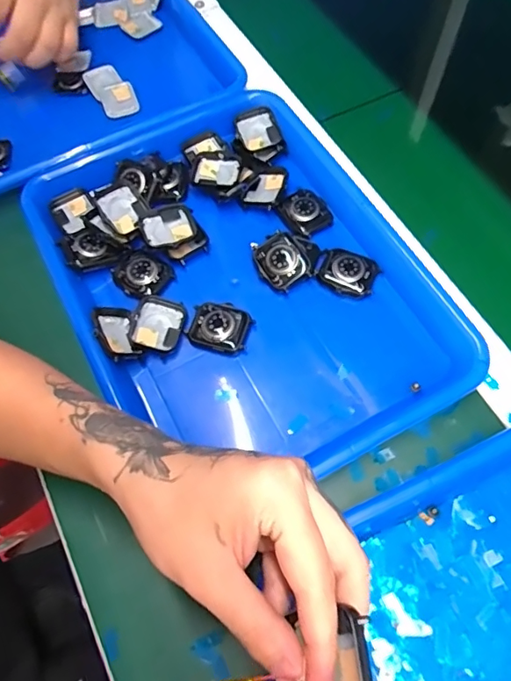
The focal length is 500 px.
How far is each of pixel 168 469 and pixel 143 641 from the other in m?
0.144

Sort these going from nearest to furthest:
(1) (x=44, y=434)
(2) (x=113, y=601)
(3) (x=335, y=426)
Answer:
(1) (x=44, y=434) < (2) (x=113, y=601) < (3) (x=335, y=426)

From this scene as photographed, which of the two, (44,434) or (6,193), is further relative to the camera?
(6,193)

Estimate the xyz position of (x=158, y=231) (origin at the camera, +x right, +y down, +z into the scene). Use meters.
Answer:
(-0.079, -0.090, 0.413)

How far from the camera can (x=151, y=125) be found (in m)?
0.448

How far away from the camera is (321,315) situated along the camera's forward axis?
39.3 cm

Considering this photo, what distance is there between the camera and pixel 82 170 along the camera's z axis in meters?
0.437

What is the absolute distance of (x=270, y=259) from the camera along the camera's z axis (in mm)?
395

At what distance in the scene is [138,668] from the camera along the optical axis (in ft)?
0.985

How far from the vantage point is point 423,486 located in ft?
1.027

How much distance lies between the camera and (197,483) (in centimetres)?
22.1

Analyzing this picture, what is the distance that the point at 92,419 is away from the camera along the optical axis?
0.868ft

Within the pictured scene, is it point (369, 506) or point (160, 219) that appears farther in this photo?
point (160, 219)

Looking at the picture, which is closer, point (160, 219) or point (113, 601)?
point (113, 601)

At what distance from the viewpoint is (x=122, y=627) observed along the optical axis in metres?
0.307

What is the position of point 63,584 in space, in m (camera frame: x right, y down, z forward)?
(-0.172, 0.220, 0.453)

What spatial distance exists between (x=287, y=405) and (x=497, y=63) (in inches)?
29.35

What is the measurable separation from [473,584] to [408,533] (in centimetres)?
4.6

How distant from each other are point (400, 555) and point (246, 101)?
1.281 ft

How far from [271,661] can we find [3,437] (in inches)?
7.93

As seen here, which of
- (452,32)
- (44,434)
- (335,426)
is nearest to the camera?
(44,434)

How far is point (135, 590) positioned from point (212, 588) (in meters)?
0.124

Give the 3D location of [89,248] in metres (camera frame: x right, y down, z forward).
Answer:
(-0.133, -0.074, 0.404)
